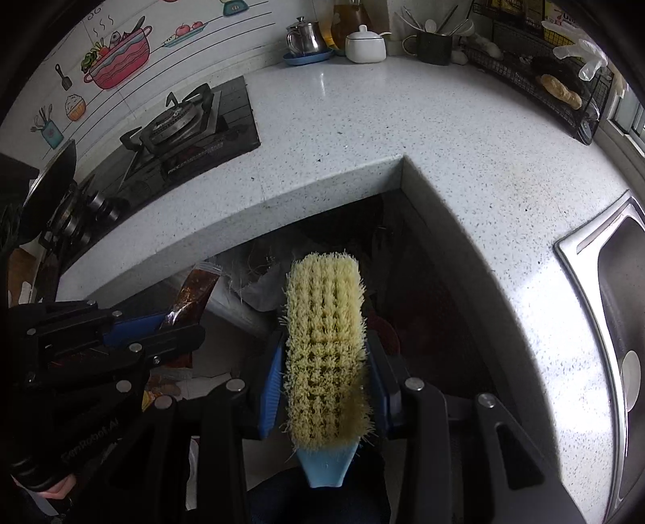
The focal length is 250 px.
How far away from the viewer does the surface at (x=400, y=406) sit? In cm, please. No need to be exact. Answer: 7 cm.
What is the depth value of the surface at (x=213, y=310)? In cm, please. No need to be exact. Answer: 44 cm.
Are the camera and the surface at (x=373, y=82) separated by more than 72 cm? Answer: No.
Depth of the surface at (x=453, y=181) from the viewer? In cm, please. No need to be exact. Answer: 20 cm.
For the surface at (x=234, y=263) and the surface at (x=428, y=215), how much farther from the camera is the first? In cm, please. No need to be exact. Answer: 27 cm.
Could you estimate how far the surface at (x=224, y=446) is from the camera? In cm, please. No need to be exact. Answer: 5 cm.
